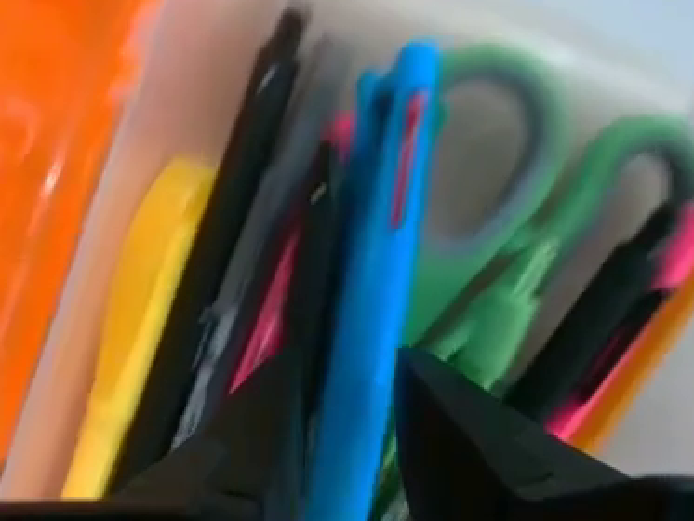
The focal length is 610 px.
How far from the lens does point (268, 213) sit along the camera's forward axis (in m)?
0.133

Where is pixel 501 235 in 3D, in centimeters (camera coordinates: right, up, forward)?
(3.3, 0.5, 13.4)

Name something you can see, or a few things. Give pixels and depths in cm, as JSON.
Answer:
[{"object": "blue pen", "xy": [378, 250], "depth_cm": 11.2}, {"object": "yellow marker", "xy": [136, 320], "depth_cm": 12.9}]

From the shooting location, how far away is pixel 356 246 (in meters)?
0.114

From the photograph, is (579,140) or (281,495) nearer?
(281,495)

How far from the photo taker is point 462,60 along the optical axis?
0.135m

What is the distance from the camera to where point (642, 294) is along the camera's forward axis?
128 mm

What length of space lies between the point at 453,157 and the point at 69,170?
0.088 metres

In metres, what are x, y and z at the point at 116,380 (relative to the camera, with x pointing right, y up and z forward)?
(-0.051, -0.027, 0.129)

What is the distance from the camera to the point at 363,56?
0.139m

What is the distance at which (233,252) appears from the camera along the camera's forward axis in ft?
0.432

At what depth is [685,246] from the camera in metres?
0.129

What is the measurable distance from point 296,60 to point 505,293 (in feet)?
0.224

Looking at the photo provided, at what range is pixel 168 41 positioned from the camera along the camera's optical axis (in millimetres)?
133

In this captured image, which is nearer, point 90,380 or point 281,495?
point 281,495

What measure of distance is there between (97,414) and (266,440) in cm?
7.8

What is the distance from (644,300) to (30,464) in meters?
0.142

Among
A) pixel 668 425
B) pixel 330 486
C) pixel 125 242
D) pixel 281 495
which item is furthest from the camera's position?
pixel 668 425
